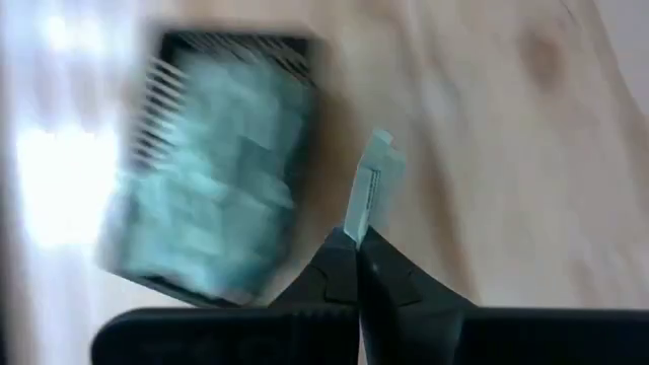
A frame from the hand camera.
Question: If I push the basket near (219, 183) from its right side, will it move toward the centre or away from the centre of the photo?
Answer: away from the centre

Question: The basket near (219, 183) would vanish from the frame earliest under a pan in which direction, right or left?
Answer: right

